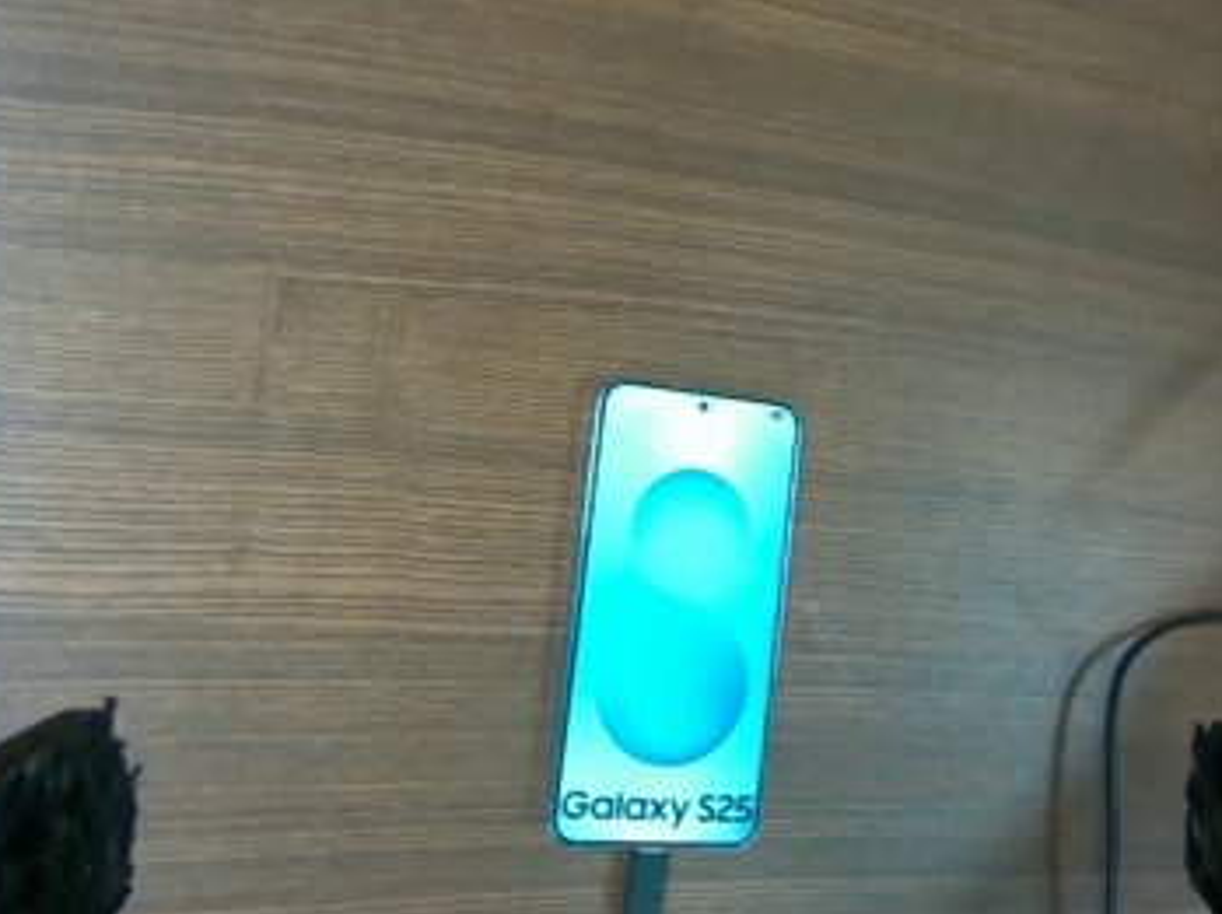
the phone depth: 37.2 cm.
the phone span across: 6.8 cm.
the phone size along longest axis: 14.3 cm.
